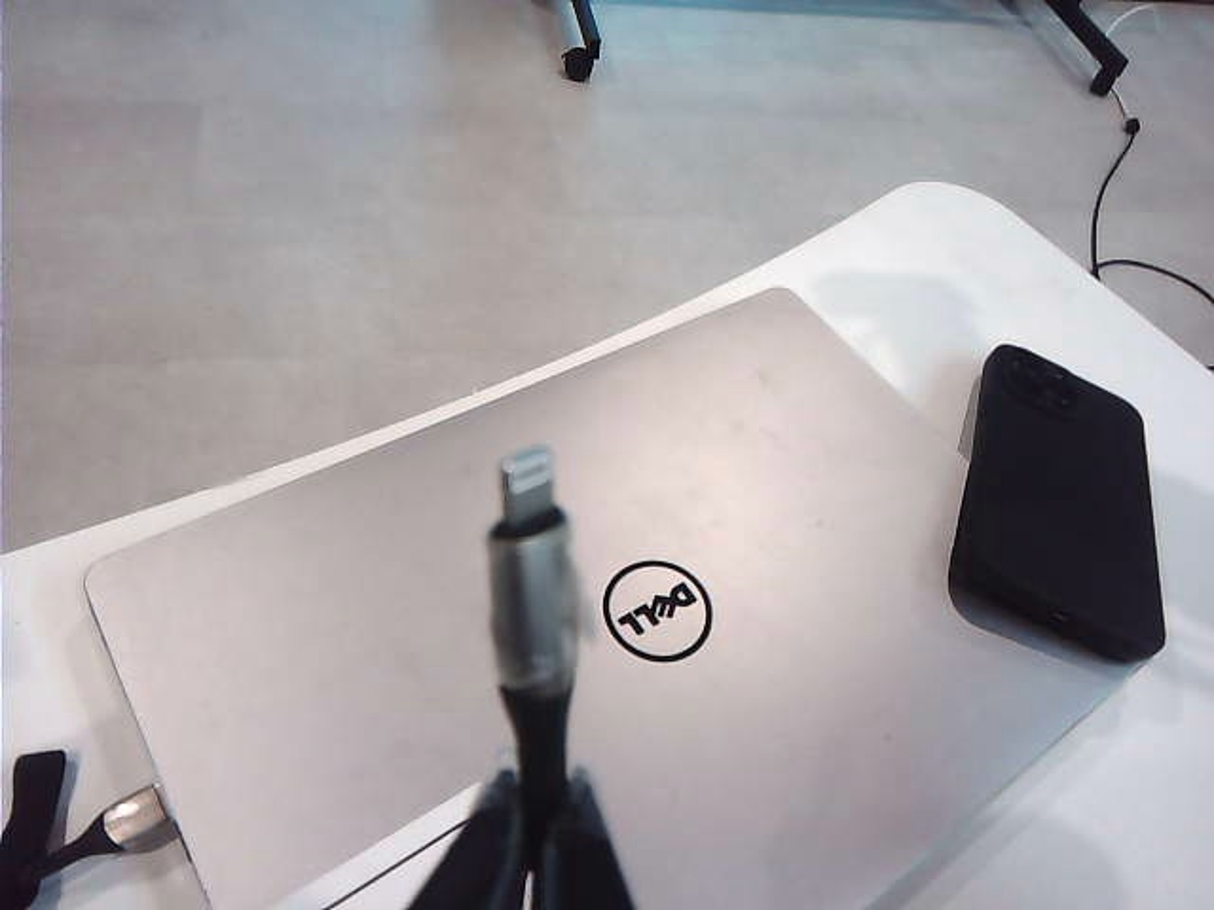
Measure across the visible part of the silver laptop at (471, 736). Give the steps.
Actual span ≈ 28.5 cm
Edges: (190, 850), (950, 543)
Span in the image = √((950 − 190)² + (850 − 543)²) = 820 px
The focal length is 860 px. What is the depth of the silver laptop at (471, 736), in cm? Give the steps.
Distance = focal length × actual span / span in the image = 860 × 28.5 / 820 = 29.9 cm
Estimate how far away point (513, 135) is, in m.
1.62
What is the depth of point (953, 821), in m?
0.28
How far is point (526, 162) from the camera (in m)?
1.58
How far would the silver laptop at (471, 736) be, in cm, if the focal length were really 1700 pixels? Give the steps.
Distance = focal length × actual span / span in the image = 1700 × 28.5 / 820 = 59.1 cm
